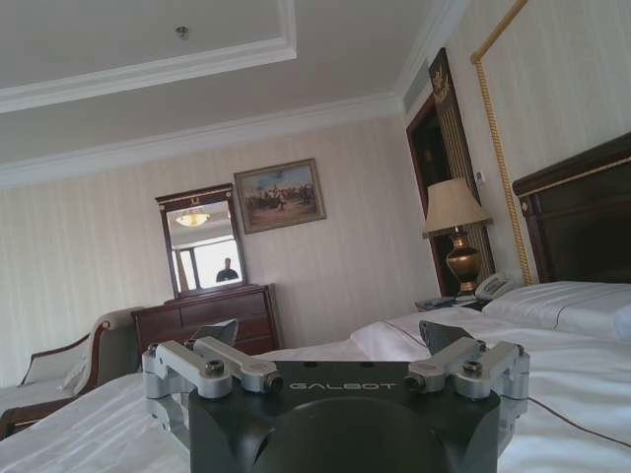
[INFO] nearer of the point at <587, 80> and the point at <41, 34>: point at <587, 80>
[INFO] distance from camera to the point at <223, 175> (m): 3.6
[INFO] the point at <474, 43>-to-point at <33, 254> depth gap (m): 1.4
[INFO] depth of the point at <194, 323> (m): 3.1
